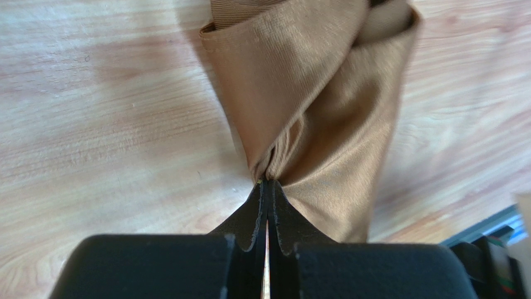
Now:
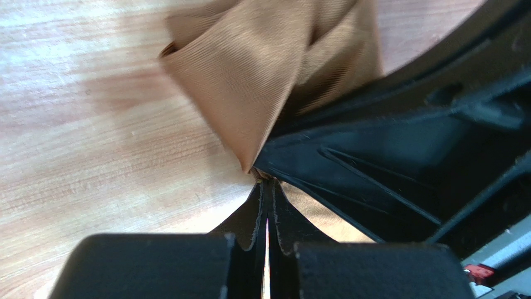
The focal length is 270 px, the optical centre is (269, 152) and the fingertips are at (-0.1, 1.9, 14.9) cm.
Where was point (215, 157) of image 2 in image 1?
[218, 134]
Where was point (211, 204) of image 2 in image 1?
[213, 182]
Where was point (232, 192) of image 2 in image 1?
[234, 173]
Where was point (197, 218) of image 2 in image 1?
[199, 196]
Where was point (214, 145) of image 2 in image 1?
[217, 121]
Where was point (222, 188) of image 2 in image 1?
[224, 166]
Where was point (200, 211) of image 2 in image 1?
[201, 189]
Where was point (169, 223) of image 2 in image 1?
[171, 200]
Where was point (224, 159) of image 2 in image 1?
[226, 136]
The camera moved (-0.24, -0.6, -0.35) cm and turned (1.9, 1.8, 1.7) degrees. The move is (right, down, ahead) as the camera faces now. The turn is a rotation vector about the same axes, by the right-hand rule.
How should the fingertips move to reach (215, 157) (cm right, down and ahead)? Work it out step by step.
Same point in image 1: (218, 134)
Lens distortion: small
With the camera's turn undone = (218, 134) rotated by (-1.9, -1.8, -1.7) degrees = (209, 145)
Disparity in y = 145 - 157 = -12 px
Pixels from centre = 145 - 152 = -7 px
Depth = (focal length * move down - pixels from centre * move ahead) / disparity = (270 * (-0.6) - (-7) * (-0.35)) / (-12) = (-162 - 2.45) / (-12) = -164.45 / (-12) = 13.7 cm
Right of the camera = (x - centre x) * depth / focal length = (215 - 269) * 13.7 / 270 = -2.7 cm
Down from the camera = (y - centre y) * depth / focal length = (157 - 152) * 13.7 / 270 = 0.3 cm
From the fingertips = (right, down, depth) - fingertips = (-2.7, 0.3, 13.7) - (-0.1, 1.9, 14.9) = (-2.6, -1.6, -1.2) cm
If I closed now, would that point be between the fingertips? no
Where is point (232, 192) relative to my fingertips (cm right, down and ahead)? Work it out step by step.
Same point in image 1: (234, 173)
Lens distortion: small
With the camera's turn undone = (234, 173) rotated by (-1.9, -1.8, -1.7) degrees = (226, 183)
Disparity in y = 183 - 192 = -9 px, too small to triangulate
Estimated depth ~ 14.9 cm
Right of the camera = (x - centre x) * depth / focal length = (232 - 269) * 14.9 / 270 = -2.0 cm
Down from the camera = (y - centre y) * depth / focal length = (192 - 152) * 14.9 / 270 = 2.2 cm
From the fingertips = (right, down, depth) - fingertips = (-2.0, 2.2, 14.9) - (-0.1, 1.9, 14.9) = (-1.9, 0.3, 0.0) cm
If I closed now, would that point be between the fingertips? yes
